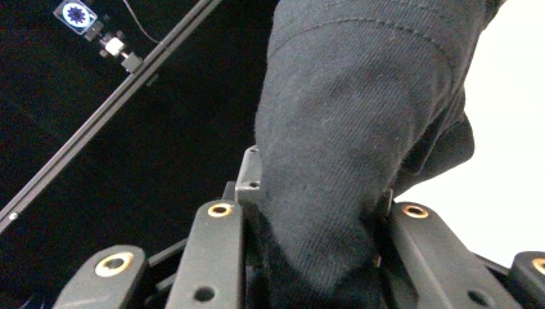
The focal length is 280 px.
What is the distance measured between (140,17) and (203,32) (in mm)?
174

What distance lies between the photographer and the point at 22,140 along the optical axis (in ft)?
2.650

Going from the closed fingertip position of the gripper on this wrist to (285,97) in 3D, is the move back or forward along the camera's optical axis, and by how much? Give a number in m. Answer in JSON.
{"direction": "back", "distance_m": 0.042}

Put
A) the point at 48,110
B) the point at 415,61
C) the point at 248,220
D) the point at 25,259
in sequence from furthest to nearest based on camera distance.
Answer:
the point at 25,259
the point at 48,110
the point at 248,220
the point at 415,61

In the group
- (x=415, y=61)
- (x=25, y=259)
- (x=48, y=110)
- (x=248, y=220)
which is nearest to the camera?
(x=415, y=61)

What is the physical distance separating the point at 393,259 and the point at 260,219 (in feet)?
0.116

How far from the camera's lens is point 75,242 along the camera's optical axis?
0.926 metres

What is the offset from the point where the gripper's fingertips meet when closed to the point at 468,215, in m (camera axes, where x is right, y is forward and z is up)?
(0.146, 0.106, -0.042)

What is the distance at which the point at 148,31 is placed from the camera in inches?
31.25

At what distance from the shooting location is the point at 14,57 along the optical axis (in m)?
0.745

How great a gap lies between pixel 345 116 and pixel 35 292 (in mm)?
1303

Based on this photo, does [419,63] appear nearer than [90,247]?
Yes

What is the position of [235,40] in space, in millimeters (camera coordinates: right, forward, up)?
(-110, 851, 346)

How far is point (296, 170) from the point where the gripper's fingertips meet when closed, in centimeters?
4.9

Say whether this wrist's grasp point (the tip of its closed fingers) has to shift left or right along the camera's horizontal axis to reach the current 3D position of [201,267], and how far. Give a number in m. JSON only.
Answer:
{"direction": "left", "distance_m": 0.022}

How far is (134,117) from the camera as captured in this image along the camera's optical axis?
84.2 centimetres

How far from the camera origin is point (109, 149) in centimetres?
85.4

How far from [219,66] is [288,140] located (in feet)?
2.813

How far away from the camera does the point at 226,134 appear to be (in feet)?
3.089

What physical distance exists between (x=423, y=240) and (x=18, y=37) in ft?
3.357

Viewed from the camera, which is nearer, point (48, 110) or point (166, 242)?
point (48, 110)

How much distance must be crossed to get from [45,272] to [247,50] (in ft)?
3.264

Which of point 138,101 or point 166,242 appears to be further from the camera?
point 166,242

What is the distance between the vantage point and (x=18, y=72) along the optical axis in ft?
2.489

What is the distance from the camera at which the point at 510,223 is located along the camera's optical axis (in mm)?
193

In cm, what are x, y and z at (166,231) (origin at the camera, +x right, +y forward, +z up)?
(-37.8, 99.6, -27.5)

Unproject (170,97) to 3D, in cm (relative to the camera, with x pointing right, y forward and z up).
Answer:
(-31.1, 85.3, 17.4)
